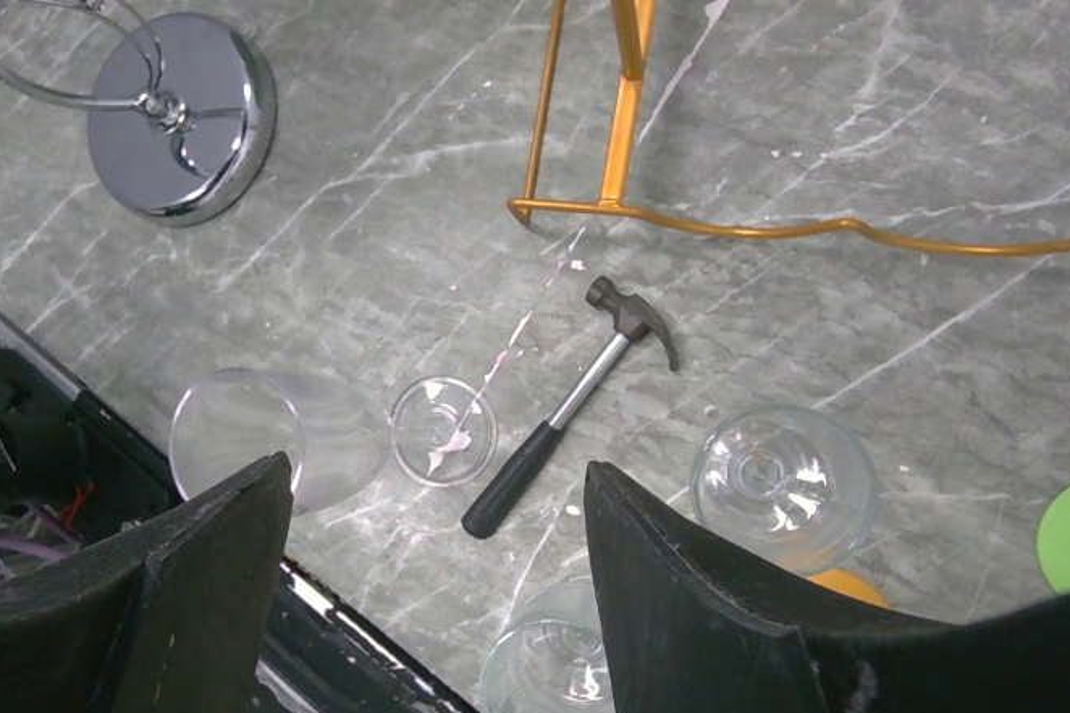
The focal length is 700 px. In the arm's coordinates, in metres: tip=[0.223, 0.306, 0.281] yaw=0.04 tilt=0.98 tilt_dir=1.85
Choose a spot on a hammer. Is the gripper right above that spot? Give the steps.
Hammer: pixel (626, 306)
Going straight down, the gripper lands at: (606, 446)
Error right in the image ≈ 0.014 m
Error up in the image ≈ 0.077 m
Image right, in the arm's axes = (cos(yaw), sin(yaw)) = (cos(0.04), sin(0.04)) = (0.999, 0.040)
Image up, in the arm's axes = (-sin(yaw), cos(yaw)) = (-0.040, 0.999)
Move = error right × image right + error up × image up = 0.014 × (0.999, 0.040) + 0.077 × (-0.040, 0.999) = (0.011, 0.077) m
New position = tip + move = (0.223, 0.306) + (0.011, 0.077) = (0.234, 0.383) m
Length of the move = √(0.011² + 0.077²) = 0.078 m
Lined up (within 0.02 m)? 0.078 ≥ 0.02, so no
